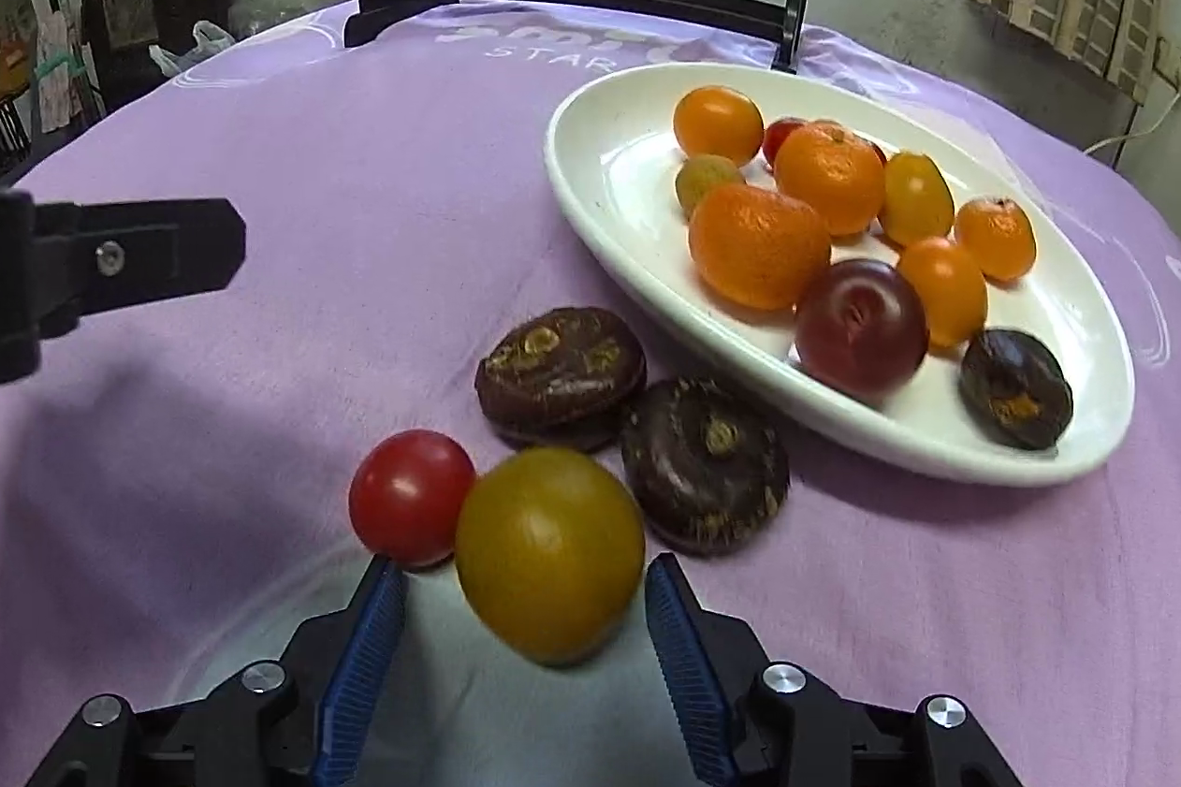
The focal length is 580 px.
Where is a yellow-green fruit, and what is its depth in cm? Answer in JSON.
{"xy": [551, 529], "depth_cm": 10.1}
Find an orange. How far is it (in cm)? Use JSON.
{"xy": [759, 246], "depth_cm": 14.9}
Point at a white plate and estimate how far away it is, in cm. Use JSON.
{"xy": [614, 157], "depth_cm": 21.6}
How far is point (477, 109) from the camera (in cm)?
27.3
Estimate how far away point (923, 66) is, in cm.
67.9
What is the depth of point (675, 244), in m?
0.19
